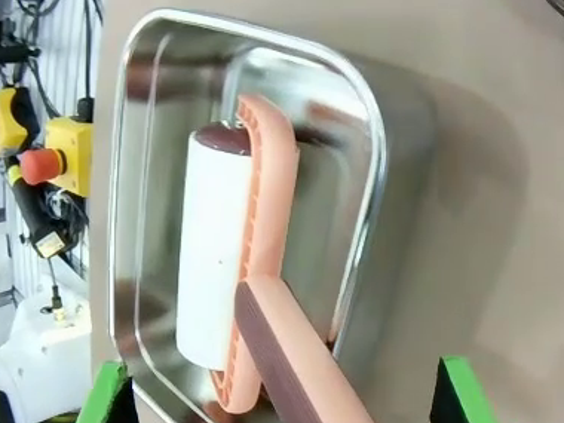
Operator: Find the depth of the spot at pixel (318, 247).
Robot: 233 mm.
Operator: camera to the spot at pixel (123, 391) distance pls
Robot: 126 mm.
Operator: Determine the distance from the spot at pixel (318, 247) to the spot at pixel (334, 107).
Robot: 61 mm.
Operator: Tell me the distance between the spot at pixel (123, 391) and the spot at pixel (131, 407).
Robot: 6 mm.
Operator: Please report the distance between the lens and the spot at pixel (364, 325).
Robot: 191 mm.
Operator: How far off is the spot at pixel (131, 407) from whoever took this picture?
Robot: 129 mm.
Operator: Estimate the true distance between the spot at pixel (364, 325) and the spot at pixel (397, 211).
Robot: 47 mm.
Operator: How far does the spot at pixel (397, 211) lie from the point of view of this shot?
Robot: 170 mm.
